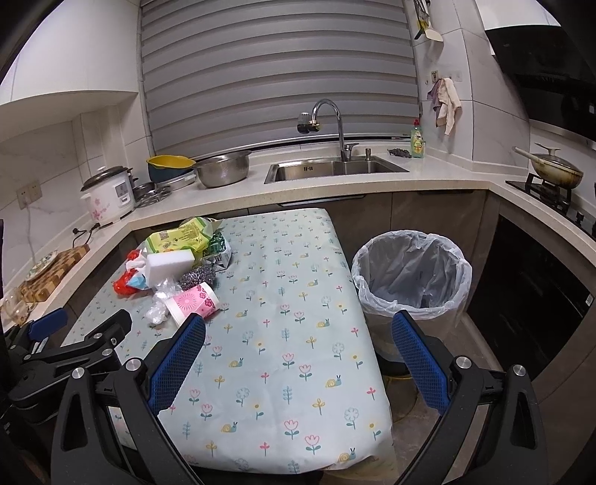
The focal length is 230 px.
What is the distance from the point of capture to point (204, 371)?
272 millimetres

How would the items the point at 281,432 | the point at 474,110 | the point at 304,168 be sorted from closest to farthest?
the point at 281,432 < the point at 474,110 < the point at 304,168

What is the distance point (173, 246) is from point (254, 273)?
0.609 feet

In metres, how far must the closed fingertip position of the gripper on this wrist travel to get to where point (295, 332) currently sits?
0.211

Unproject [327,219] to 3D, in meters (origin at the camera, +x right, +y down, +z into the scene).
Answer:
(0.080, -0.089, 0.652)

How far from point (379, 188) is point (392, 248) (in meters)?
0.291

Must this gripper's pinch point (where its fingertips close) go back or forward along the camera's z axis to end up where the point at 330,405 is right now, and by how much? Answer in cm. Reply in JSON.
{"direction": "forward", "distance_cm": 9.1}

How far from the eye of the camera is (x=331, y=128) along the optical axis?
3.881 ft

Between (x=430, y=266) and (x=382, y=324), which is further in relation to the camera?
(x=430, y=266)

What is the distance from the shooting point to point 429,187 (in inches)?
28.80

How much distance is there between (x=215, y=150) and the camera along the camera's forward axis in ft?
3.907

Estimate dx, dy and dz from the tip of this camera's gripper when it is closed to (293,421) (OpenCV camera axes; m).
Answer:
(-0.008, 0.153, 0.078)

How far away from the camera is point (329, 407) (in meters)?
0.217

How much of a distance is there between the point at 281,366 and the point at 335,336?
0.288ft

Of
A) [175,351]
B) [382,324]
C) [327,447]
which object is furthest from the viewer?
[382,324]

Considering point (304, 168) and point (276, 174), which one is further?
point (304, 168)

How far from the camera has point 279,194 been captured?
728 mm

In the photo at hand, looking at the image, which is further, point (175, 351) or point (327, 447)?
point (327, 447)

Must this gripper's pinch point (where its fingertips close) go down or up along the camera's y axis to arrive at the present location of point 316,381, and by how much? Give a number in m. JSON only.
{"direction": "down", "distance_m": 0.123}

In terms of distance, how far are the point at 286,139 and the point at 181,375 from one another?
1305 millimetres

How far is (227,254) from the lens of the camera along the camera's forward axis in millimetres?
489

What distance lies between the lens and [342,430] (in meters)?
0.190

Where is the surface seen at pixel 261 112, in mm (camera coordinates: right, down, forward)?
(-213, -760, 1102)

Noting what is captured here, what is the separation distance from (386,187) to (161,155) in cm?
120.0

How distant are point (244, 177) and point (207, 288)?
69.4 cm

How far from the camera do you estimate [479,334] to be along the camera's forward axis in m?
0.884

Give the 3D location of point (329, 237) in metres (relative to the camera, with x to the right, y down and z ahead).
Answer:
(0.073, -0.033, 0.557)
